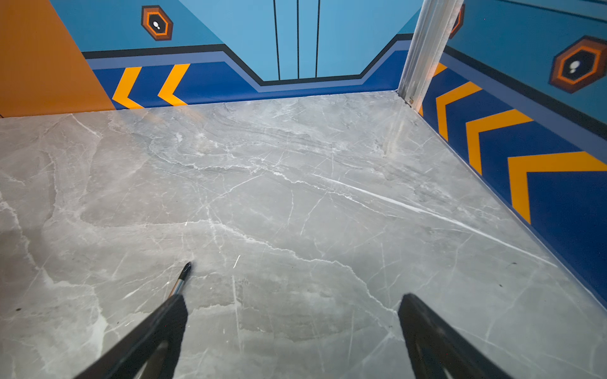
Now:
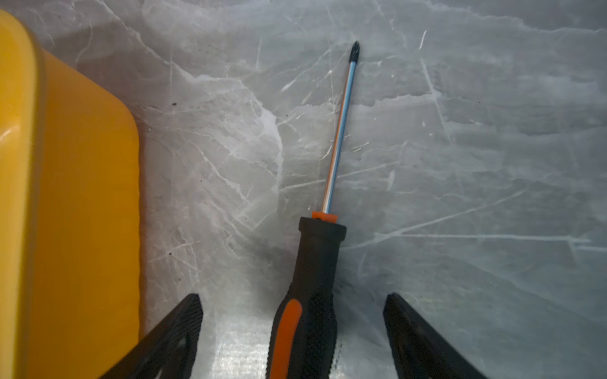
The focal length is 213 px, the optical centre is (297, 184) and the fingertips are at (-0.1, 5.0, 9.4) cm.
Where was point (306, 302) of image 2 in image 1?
out of view
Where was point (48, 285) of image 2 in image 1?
out of view
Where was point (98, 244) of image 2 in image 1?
out of view
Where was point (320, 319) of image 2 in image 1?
out of view
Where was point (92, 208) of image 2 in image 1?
out of view
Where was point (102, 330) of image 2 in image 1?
out of view
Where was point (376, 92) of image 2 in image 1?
[196, 301]
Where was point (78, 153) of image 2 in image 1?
out of view
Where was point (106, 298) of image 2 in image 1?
out of view
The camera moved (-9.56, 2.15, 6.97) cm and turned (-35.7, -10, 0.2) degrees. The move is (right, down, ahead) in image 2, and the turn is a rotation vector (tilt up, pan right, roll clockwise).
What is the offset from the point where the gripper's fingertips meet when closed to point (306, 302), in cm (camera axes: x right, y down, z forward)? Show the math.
Match in image 1: out of view, so can't triangulate
Depth by eye ≈ 9.7 cm
Right of the camera ≈ 0.4 cm
Down from the camera ≈ 5.0 cm
From the fingertips = (right, down, depth) - fingertips = (0.4, 5.0, 9.7) - (-0.1, 5.0, 9.4) = (0.5, 0.0, 0.3) cm
Between the fingers? yes
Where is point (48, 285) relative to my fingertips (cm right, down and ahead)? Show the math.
Match in image 1: out of view, so can't triangulate
Depth by eye ≈ 8.5 cm
Right of the camera ≈ -10.0 cm
Down from the camera ≈ 3.8 cm
From the fingertips = (right, down, depth) - fingertips = (-10.0, 3.8, 8.5) - (-0.1, 5.0, 9.4) = (-9.9, -1.2, -0.9) cm
Between the fingers? no
